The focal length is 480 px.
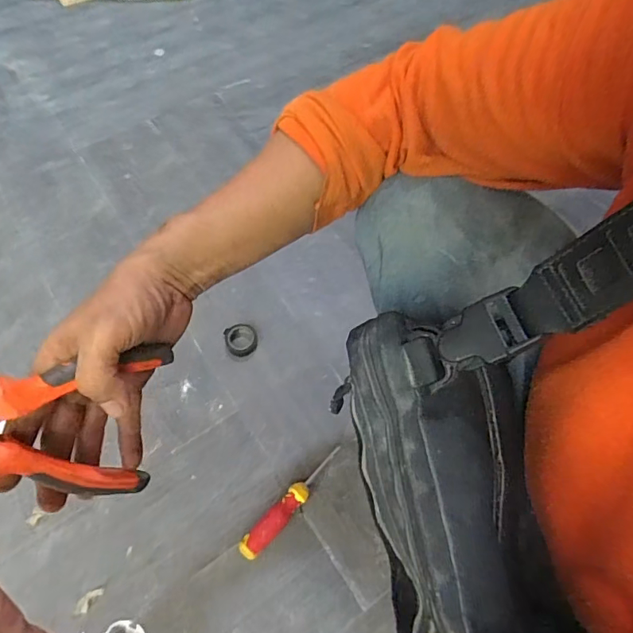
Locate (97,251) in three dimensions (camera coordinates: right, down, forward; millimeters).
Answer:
(-369, -109, 804)

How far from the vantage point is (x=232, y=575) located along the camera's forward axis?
596 millimetres

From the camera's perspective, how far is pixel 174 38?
40.36 inches

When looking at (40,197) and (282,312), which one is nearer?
(282,312)

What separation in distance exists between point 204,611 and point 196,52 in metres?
1.02

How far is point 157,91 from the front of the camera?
37.40 inches

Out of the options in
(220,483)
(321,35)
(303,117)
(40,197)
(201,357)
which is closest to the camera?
(303,117)

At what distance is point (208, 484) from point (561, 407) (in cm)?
48.1

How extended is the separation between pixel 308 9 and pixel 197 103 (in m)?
0.40

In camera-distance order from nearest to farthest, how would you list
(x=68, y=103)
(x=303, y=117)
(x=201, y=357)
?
(x=303, y=117) → (x=201, y=357) → (x=68, y=103)

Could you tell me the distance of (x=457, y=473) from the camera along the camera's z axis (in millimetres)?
253

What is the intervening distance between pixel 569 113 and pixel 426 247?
0.12m

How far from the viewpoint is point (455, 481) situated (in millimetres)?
252

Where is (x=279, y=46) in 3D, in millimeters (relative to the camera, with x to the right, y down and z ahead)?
(-81, -589, 1042)

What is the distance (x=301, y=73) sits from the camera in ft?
3.34

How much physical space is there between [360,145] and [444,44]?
0.09 meters

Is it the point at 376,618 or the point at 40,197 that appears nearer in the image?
the point at 376,618

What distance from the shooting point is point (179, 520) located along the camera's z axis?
24.82 inches

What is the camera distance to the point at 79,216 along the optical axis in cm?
83.4

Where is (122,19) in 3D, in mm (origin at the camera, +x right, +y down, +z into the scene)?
(-425, -652, 1049)

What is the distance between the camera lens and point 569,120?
0.841 feet

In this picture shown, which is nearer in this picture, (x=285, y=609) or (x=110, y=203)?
(x=285, y=609)

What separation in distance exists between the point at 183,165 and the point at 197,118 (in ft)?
0.38
